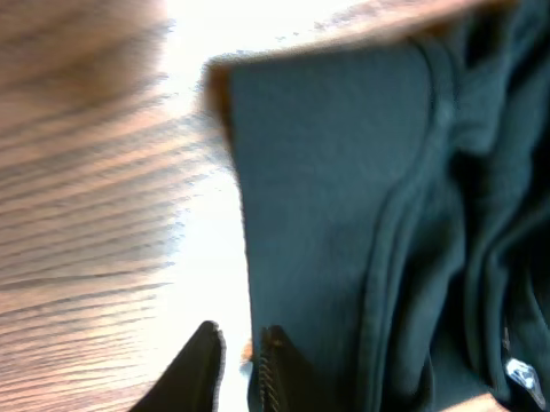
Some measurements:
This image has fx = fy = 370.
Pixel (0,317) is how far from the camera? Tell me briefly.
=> Pixel (0,317) is at a depth of 13.9 centimeters.
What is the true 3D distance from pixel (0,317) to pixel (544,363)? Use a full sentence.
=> A straight line from pixel (0,317) to pixel (544,363) would be 21.6 centimeters long.
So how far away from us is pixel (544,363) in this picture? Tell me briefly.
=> By my estimate, pixel (544,363) is 15.4 centimeters from the camera.
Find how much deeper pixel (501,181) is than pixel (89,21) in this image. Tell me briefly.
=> Relative to pixel (89,21), pixel (501,181) is further back by 5.0 centimeters.
